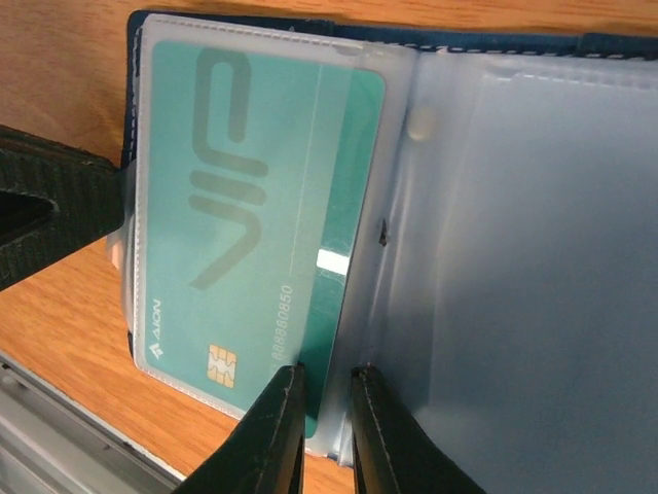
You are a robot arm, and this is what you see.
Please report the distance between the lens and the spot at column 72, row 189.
Estimated at 9.4 centimetres.
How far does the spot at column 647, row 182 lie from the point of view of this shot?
I'd say 6.4 centimetres.
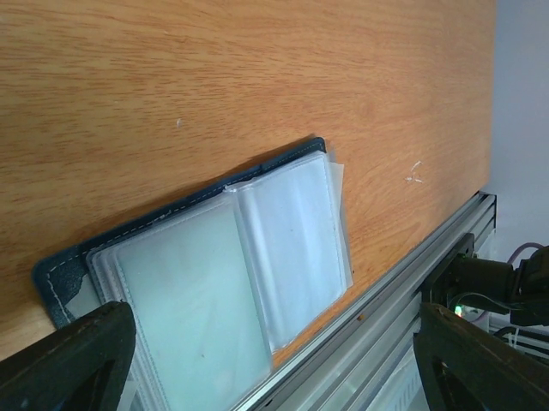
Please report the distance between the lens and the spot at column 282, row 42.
Estimated at 17.7 centimetres.
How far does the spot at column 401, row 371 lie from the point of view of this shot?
I'd say 32.7 centimetres.
